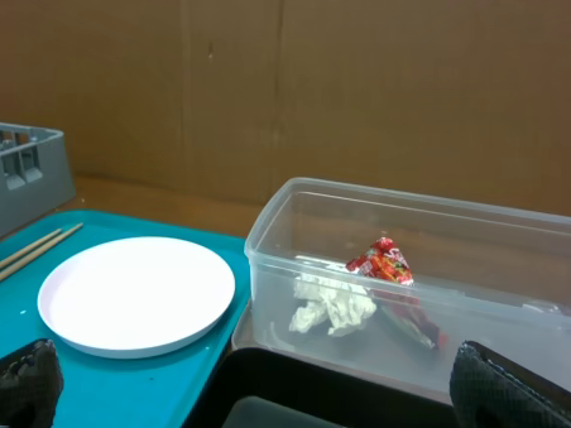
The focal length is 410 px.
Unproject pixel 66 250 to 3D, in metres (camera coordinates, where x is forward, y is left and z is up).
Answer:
(0.472, 0.263, -0.044)

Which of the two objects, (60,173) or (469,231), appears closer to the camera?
(469,231)

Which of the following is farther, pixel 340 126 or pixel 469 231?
pixel 340 126

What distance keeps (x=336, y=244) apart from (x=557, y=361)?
0.780 feet

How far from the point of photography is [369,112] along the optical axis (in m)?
0.563

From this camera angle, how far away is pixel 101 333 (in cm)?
34.9

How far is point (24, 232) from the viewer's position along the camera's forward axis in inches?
18.95

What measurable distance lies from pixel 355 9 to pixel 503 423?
528 mm

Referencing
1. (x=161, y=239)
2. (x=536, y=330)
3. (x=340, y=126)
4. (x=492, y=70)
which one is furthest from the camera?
(x=340, y=126)

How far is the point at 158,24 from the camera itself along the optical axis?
1.899ft

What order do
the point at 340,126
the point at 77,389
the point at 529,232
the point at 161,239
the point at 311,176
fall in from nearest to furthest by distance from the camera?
the point at 77,389, the point at 529,232, the point at 161,239, the point at 340,126, the point at 311,176

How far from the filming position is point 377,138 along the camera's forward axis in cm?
57.5

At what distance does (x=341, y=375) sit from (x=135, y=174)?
21.17 inches

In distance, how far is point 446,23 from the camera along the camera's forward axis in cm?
50.0

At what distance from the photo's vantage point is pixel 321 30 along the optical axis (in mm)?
535

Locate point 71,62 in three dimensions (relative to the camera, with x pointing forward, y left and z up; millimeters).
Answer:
(641, 351, 248)

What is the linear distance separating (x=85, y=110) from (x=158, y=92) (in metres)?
0.151

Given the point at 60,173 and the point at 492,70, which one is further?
the point at 60,173

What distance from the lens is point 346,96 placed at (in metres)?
0.561

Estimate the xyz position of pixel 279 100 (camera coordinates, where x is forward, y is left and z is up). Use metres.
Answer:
(0.585, 0.009, 0.162)

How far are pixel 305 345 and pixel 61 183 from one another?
0.460m

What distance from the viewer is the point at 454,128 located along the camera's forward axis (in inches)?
21.49

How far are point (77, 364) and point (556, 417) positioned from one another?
0.343 m
